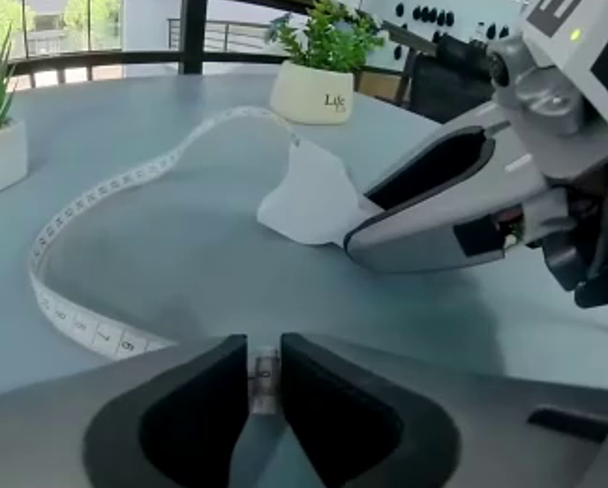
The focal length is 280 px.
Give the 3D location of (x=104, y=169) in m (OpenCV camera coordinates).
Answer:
(-0.159, -0.056, 0.188)

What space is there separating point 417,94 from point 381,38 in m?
1.018

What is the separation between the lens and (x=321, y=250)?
0.178 m

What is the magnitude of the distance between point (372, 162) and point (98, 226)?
0.279 metres

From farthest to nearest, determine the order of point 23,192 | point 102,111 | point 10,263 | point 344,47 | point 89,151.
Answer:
point 344,47 → point 102,111 → point 89,151 → point 23,192 → point 10,263

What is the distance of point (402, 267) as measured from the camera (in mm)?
150

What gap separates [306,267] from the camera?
0.538 feet

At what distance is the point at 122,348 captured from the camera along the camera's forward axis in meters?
0.100

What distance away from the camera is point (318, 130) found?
14.42 inches

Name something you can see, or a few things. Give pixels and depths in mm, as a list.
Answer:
- tape [79,318]: 102 mm

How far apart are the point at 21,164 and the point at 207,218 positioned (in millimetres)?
155

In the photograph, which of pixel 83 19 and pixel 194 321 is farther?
pixel 83 19

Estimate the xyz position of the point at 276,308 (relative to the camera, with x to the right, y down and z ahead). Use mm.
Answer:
(-13, 32, 138)

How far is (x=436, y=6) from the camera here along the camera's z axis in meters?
3.650

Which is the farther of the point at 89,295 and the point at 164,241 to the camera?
the point at 164,241

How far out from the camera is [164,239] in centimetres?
15.3

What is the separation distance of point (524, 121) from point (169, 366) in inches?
6.85

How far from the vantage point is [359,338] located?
13.5 centimetres
